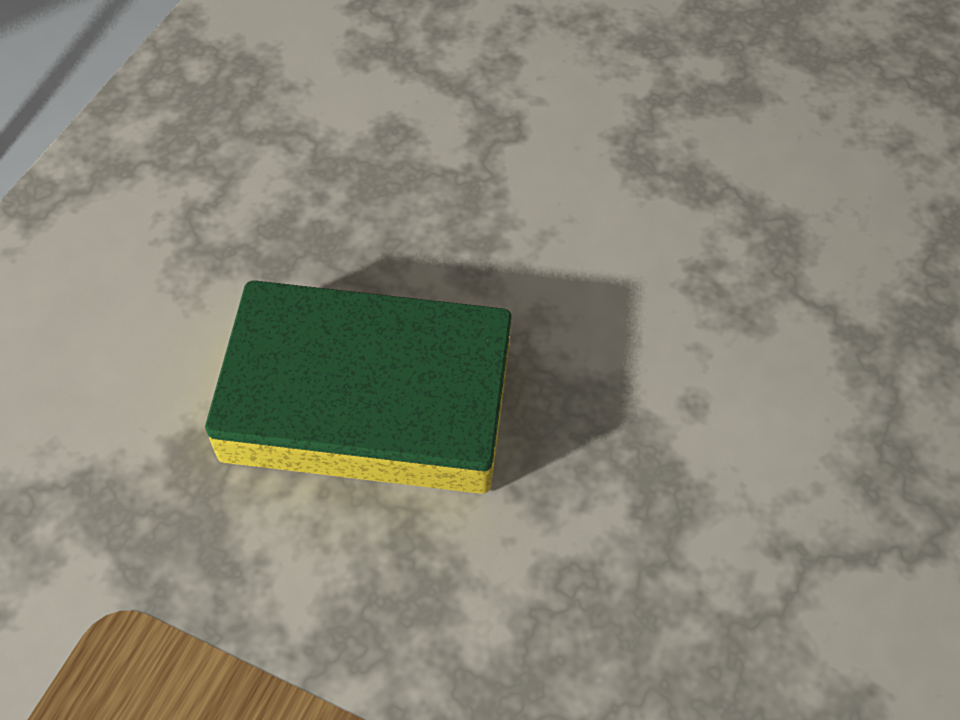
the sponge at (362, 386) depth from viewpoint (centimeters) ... 39.3
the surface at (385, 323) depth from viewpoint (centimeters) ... 40.7
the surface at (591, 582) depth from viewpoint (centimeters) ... 38.4
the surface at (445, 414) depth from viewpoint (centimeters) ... 38.8
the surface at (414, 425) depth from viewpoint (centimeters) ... 38.6
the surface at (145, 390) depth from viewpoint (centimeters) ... 42.0
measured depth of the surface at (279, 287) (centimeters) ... 41.4
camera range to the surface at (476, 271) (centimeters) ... 45.1
